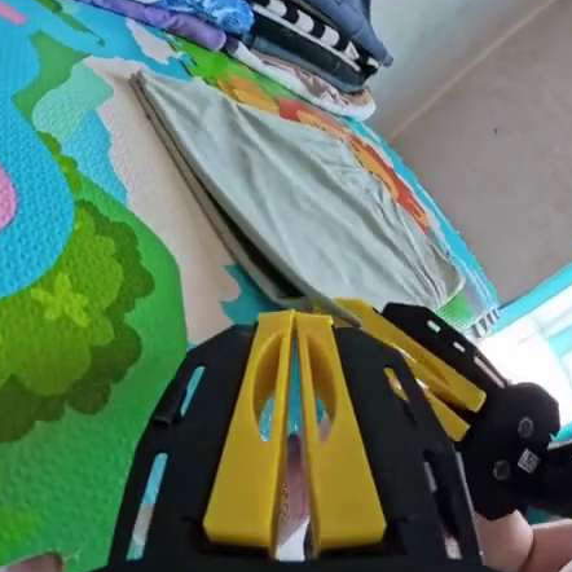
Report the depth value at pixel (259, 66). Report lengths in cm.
approximately 76.0 cm

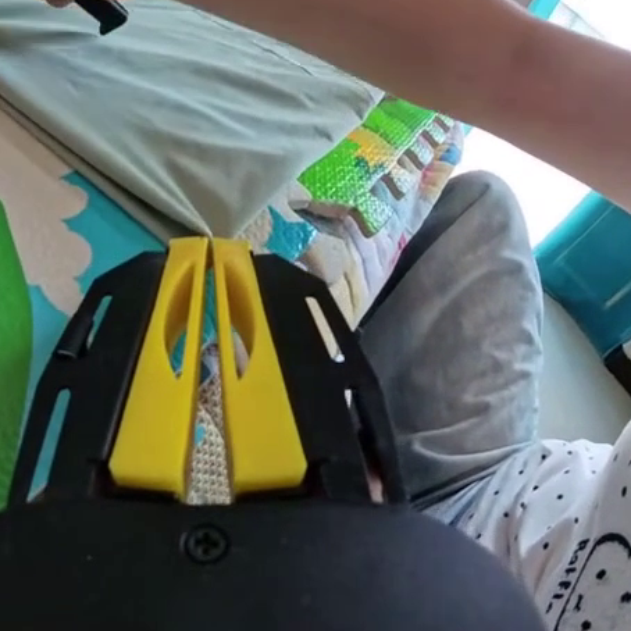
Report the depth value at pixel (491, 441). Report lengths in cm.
approximately 50.8 cm

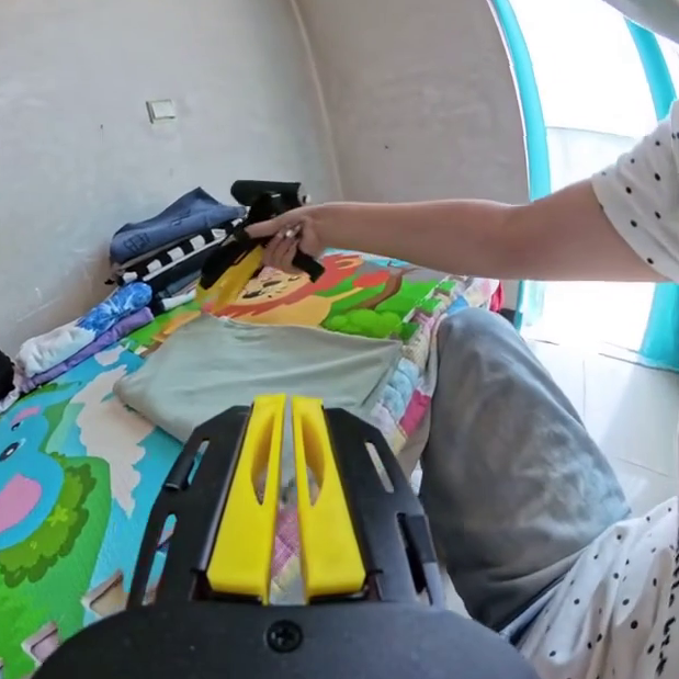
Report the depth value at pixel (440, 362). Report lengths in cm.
approximately 48.4 cm

